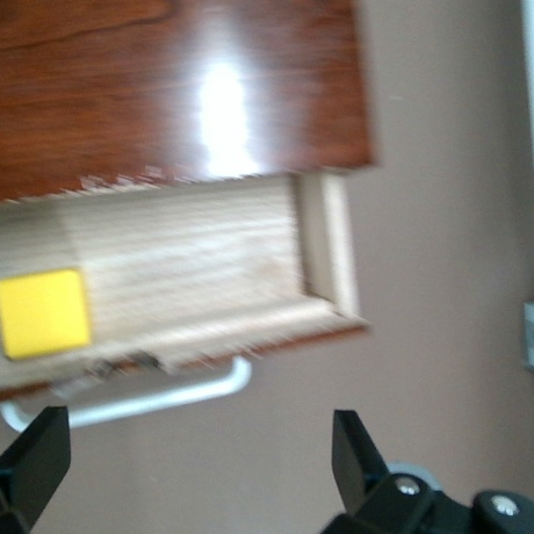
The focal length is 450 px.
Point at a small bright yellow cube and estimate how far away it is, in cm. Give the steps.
Location: (42, 307)
Opposite edges: (35, 272), (50, 352)
Apparent size = √((50 − 35)² + (352 − 272)²) = 81 px
Real size ≈ 5.5 cm
Distance = focal length × real size ÷ apparent size = 450 × 5.5 ÷ 81 = 30.6 cm
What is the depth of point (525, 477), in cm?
57.3
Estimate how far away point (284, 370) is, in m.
0.496
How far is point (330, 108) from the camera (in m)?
0.276
